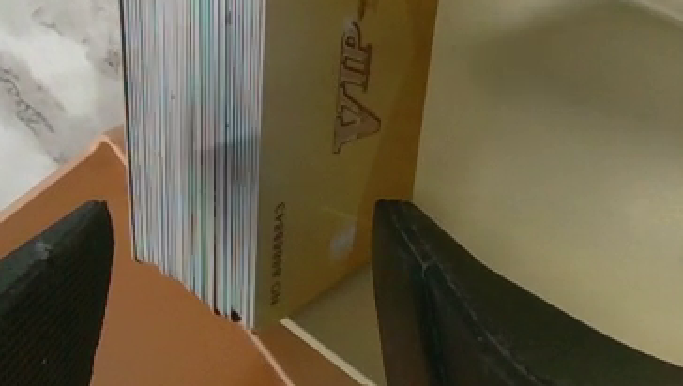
> Camera-to-surface at [449, 368] range? Tell me briefly.
Somewhere near 92 mm.
> camera to the surface at [289, 190] distance pls
Tell me briefly.
Estimated at 159 mm.
> Please report the distance between the lens and the surface at [263, 163]. Answer in a sentence.
That's 150 mm.
> Measure how far the surface at [657, 167] and the surface at [449, 368] are from each other. Answer in a sentence.
I get 91 mm.
> Give me the depth of the surface at [657, 167]. Tell me briefly.
Roughly 164 mm from the viewpoint.
> If I'm looking through this camera, how far away is the surface at [321, 296]? Tell me briefly.
Estimated at 189 mm.
> Camera-to-surface at [160, 44] range? Answer in a sentence.
That's 150 mm.
> Tell me how far into the scene the surface at [650, 218] sits, measured from the camera. Answer in a sentence.
I'd estimate 170 mm.
